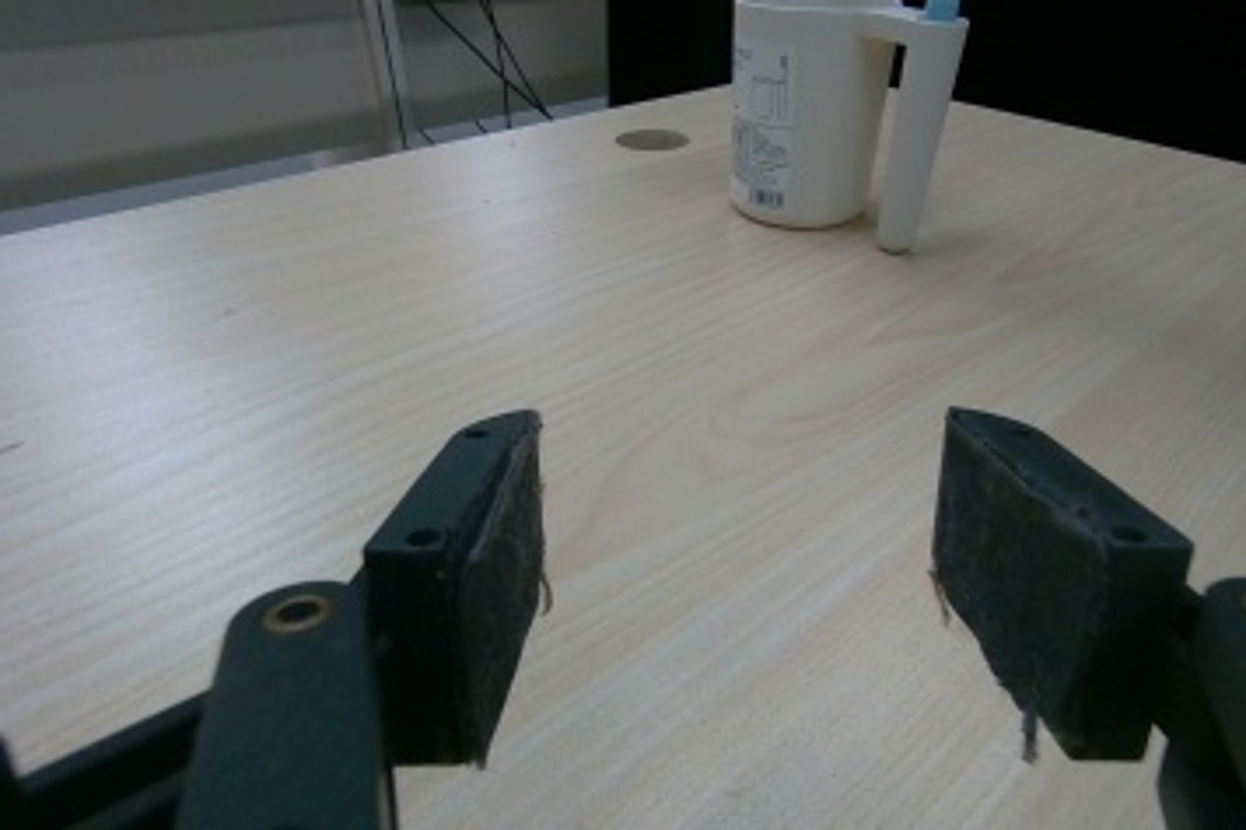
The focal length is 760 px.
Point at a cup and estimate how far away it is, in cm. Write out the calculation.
Location: (813, 36)
Edges: (733, 88), (938, 135)
Apparent size = √((938 - 733)² + (135 - 88)²) = 210 px
Actual size ≈ 9.5 cm
Depth = focal length · actual size / apparent size = 760 · 9.5 / 210 = 34.4 cm
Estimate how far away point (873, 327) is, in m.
0.30
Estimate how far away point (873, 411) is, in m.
0.25
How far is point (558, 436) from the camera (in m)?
0.24
